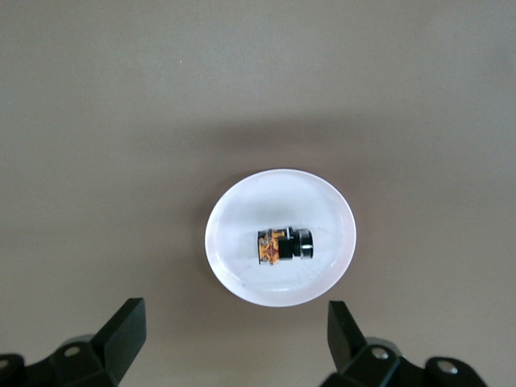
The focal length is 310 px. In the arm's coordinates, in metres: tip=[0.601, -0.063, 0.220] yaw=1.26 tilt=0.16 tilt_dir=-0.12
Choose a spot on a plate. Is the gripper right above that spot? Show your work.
Plate: pixel (242, 210)
Spot straight below the gripper: (243, 194)
Offset right in the image ≈ -0.002 m
Offset up in the image ≈ -0.021 m
Image right, in the arm's axes = (cos(yaw), sin(yaw)) = (cos(1.26), sin(1.26)) = (0.306, 0.952)
Image up, in the arm's axes = (-sin(yaw), cos(yaw)) = (-0.952, 0.306)
Move = offset right * image right + offset up * image up = -0.002 * (0.306, 0.952) + (-0.021) * (-0.952, 0.306) = (0.019, -0.008) m
New position = tip + move = (0.601, -0.063) + (0.019, -0.008) = (0.620, -0.071) m
Length of the move = sqrt(0.019^2 + (-0.008)^2) = 0.021 m
Lined up (within 0.02 m)? 0.021 >= 0.02, so no
